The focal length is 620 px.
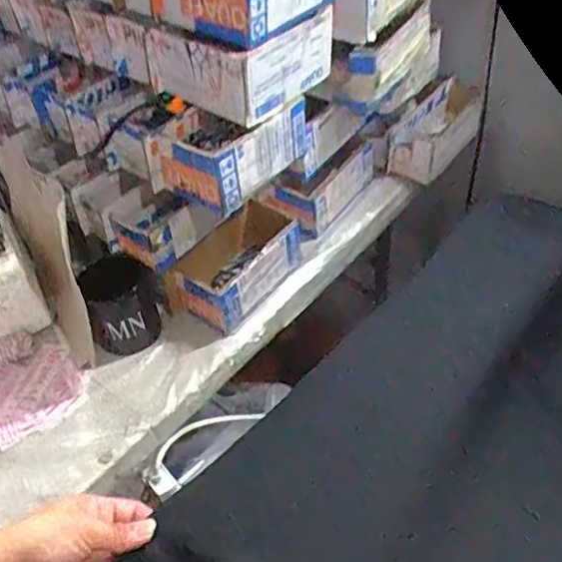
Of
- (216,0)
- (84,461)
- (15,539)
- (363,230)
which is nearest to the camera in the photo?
(15,539)

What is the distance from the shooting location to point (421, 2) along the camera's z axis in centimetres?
81.1

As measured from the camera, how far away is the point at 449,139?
93.2cm

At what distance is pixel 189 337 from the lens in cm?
78.1

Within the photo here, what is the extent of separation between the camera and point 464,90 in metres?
0.979

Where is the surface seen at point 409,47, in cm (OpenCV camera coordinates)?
(16.6, -30.2, 80.5)

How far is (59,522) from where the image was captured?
456mm

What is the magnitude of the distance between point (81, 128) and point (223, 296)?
283mm

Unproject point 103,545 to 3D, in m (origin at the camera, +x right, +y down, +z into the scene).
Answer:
(-0.137, 0.204, 0.473)

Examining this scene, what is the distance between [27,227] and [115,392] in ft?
0.928

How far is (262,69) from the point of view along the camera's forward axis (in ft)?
2.085

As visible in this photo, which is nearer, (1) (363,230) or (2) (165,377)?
(2) (165,377)

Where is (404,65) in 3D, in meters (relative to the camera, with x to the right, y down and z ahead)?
(0.163, -0.284, 0.821)

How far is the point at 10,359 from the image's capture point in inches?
30.55

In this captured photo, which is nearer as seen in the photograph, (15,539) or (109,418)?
(15,539)

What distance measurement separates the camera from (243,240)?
0.851m

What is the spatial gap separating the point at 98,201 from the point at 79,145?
3.04 inches

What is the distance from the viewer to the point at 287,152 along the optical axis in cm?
72.6

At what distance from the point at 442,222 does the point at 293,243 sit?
39.1 centimetres

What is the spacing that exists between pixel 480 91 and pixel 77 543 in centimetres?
83.5

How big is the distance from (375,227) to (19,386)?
0.544 metres

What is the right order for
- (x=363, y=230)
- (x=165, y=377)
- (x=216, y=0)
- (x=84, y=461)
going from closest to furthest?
(x=216, y=0)
(x=84, y=461)
(x=165, y=377)
(x=363, y=230)

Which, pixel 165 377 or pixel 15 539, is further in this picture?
pixel 165 377
